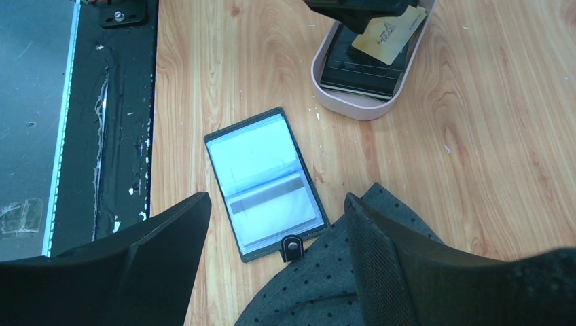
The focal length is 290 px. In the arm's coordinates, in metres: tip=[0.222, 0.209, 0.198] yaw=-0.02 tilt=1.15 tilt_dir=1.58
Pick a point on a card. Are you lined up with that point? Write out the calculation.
Card: pixel (382, 41)
Going straight down, the gripper lands at: (291, 224)
Gap right in the image ≈ 0.112 m
Gap up in the image ≈ 0.214 m
Image right, in the arm's axes = (cos(yaw), sin(yaw)) = (cos(-0.02), sin(-0.02)) = (1.000, -0.020)
Image up, in the arm's axes = (-sin(yaw), cos(yaw)) = (0.020, 1.000)
Move = gap right × image right + gap up × image up = 0.112 × (1.000, -0.020) + 0.214 × (0.020, 1.000) = (0.116, 0.212) m
Goal = tip + move = (0.222, 0.209) + (0.116, 0.212) = (0.338, 0.421) m
Length of the move = √(0.116² + 0.212²) = 0.242 m
Lined up (within 0.02 m)? 0.242 ≥ 0.02, so no
